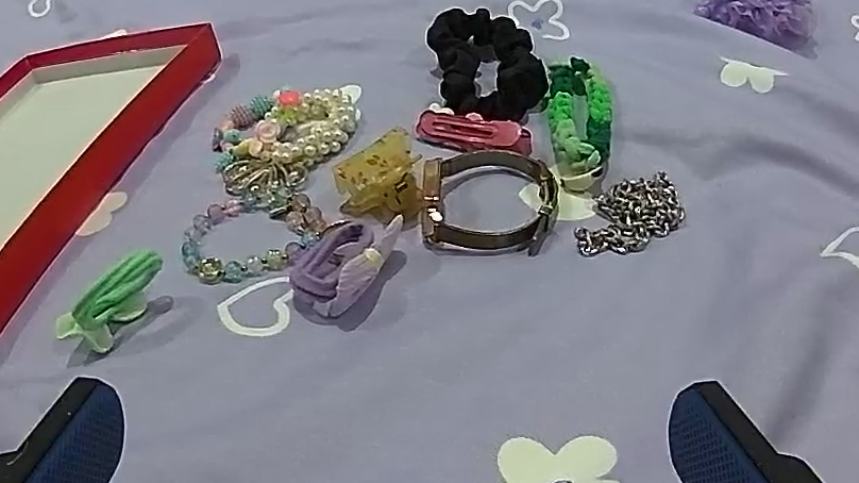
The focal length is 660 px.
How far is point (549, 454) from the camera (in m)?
0.18
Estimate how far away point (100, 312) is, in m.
0.25
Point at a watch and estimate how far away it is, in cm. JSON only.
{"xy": [440, 235], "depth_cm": 27.3}
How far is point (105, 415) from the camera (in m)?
0.10
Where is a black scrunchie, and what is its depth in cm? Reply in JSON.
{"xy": [464, 38], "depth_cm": 37.5}
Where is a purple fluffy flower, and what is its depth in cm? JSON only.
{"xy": [764, 4], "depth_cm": 34.3}
